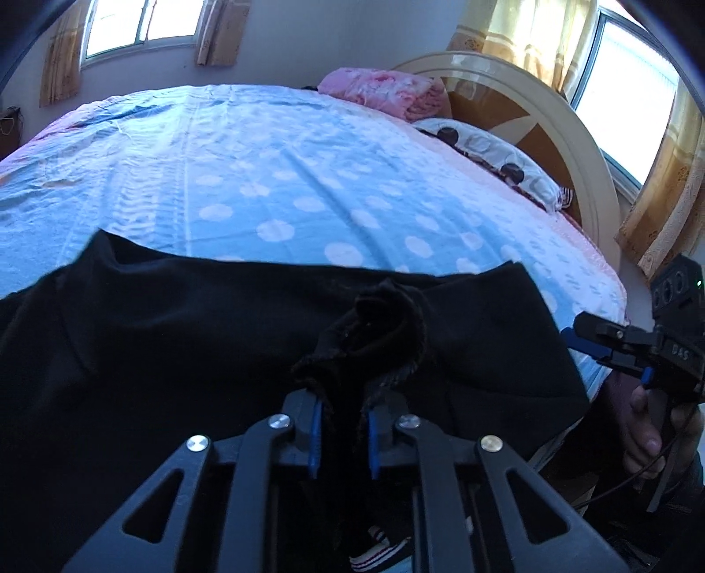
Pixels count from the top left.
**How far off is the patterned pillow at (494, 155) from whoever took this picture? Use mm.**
689 mm

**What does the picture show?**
A gripper holds a black garment in front of a bed with a blue and white polka-dot cover, while a hand holds another gripper device at the right, in a bedroom with curtained windows.

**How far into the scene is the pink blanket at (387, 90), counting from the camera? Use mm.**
907 mm

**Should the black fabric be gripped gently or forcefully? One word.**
Gently

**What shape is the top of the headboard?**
The top of the headboard is a rounded arch.

